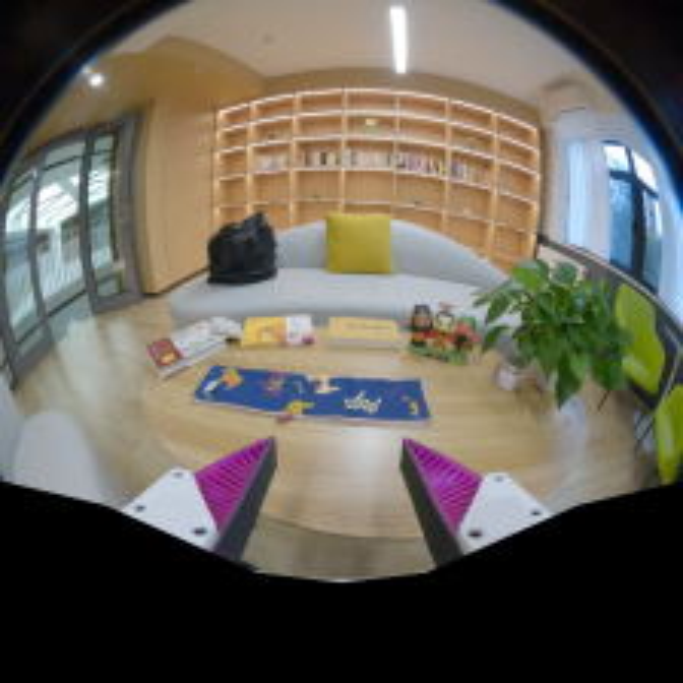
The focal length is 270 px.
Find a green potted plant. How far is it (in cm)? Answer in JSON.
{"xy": [562, 321], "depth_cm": 41.2}
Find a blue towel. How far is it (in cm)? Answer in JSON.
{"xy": [312, 394], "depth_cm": 54.0}
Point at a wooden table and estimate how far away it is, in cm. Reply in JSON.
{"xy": [336, 480], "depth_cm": 37.6}
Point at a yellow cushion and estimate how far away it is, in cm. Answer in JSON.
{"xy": [361, 245], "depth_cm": 148.4}
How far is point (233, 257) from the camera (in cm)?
119.0
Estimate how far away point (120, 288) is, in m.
2.055
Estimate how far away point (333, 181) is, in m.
2.666
